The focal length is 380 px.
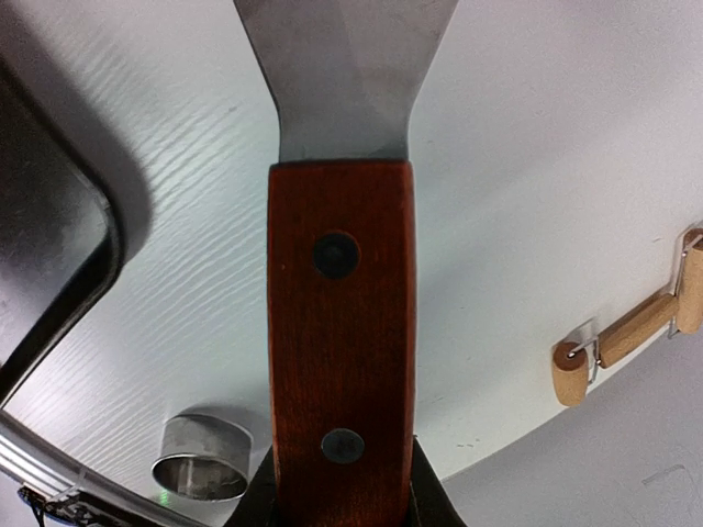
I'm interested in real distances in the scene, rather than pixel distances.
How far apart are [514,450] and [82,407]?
39.2 centimetres

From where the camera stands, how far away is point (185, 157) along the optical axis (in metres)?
0.15

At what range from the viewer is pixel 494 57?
14.7 centimetres

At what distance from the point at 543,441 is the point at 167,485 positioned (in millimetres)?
352

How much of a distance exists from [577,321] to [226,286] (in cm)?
24.2

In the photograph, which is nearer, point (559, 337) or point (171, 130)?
point (171, 130)

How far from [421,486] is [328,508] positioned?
0.058ft

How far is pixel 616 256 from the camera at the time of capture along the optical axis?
21.8 centimetres

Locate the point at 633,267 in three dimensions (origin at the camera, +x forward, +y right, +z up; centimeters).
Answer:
(22.7, 21.8, -0.2)

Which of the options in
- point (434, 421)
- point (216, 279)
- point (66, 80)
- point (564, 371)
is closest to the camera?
point (66, 80)

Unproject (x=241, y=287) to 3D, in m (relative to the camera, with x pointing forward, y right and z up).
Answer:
(0.187, -0.052, -0.012)

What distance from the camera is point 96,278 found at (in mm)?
154

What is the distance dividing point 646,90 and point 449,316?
0.19m

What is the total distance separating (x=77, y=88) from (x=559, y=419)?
1.507 ft

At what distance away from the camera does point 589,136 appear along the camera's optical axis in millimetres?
172

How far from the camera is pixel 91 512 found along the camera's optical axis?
0.26 m

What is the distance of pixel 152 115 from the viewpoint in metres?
0.14

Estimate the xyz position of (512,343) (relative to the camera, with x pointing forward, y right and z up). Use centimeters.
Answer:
(24.0, 11.7, -5.5)

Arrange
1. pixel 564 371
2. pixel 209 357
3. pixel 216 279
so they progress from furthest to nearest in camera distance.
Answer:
1. pixel 564 371
2. pixel 209 357
3. pixel 216 279

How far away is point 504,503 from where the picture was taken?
1.007ft

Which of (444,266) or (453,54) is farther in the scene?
(444,266)

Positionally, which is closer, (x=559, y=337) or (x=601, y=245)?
(x=601, y=245)

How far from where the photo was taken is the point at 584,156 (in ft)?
0.58
